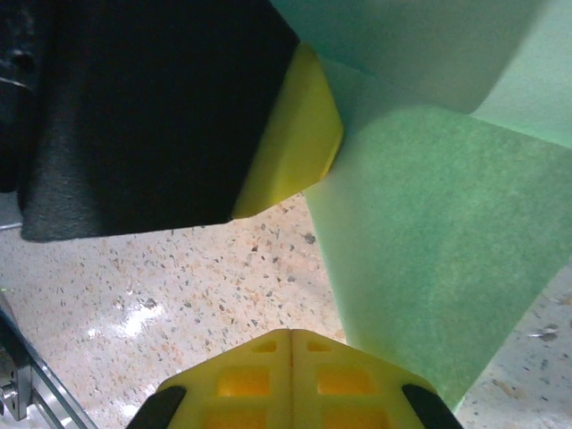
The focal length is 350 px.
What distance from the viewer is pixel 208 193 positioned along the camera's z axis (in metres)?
0.06

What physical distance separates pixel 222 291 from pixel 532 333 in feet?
0.32

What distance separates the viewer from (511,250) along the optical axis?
0.08m

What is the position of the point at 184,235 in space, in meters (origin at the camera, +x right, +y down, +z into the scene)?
(-0.042, 0.007, 0.142)

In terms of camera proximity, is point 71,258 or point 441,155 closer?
point 441,155

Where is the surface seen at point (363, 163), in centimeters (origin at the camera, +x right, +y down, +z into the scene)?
(2.0, -1.5, 9.4)

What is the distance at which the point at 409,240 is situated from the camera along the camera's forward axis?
0.298 feet

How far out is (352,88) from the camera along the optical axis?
92 mm

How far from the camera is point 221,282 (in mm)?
135

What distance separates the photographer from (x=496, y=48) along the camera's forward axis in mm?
73

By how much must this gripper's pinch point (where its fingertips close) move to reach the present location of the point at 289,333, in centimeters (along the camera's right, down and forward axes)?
(-0.1, -0.6, -0.7)

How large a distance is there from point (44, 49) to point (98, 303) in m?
0.18

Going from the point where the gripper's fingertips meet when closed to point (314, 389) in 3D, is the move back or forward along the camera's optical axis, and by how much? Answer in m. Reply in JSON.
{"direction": "back", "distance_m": 0.031}

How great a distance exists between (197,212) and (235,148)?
1.4 centimetres

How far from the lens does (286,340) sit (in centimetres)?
8.2

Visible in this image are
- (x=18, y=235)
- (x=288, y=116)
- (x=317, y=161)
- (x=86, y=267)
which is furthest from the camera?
(x=18, y=235)

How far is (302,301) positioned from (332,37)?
7.9cm

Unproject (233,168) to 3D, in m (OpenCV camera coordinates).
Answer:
(-0.010, -0.009, 0.064)

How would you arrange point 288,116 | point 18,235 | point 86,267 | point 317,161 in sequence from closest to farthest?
point 288,116, point 317,161, point 86,267, point 18,235

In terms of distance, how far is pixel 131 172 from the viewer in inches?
2.19

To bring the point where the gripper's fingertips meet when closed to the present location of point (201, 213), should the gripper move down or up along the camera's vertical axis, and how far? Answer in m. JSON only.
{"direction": "up", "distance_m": 0.036}

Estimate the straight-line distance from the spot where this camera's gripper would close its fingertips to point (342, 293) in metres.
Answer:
0.02

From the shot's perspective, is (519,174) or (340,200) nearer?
(519,174)

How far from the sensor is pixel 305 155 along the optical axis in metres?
0.08

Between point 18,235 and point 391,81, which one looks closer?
point 391,81

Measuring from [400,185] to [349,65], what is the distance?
0.113ft
